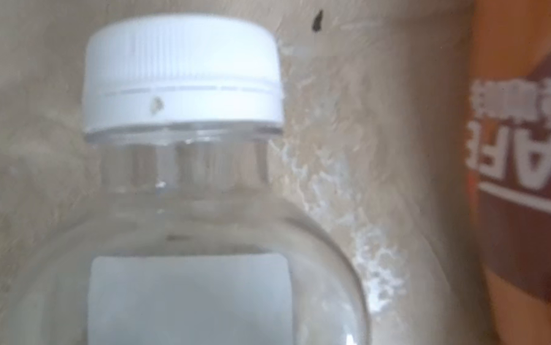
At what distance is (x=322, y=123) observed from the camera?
0.115 metres

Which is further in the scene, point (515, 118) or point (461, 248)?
point (461, 248)

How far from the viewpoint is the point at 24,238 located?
10.6cm

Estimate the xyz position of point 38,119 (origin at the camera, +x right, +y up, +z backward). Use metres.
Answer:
(-0.067, 0.014, -0.105)

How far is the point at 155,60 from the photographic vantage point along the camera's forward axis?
70 millimetres

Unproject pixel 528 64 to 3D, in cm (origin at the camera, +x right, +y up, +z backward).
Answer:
(4.3, 1.8, -8.4)

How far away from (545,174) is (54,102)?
11.1 centimetres

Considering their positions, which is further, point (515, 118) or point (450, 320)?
point (450, 320)

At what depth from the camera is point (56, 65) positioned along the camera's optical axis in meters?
0.105

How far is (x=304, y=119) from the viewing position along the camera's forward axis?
11.4cm

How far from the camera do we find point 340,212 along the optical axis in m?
0.117

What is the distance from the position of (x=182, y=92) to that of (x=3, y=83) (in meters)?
0.069

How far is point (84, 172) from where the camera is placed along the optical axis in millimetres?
107

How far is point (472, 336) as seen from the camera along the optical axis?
0.123 m

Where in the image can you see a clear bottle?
(185,267)

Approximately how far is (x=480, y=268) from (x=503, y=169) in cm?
4.2

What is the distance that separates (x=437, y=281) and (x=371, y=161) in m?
0.035
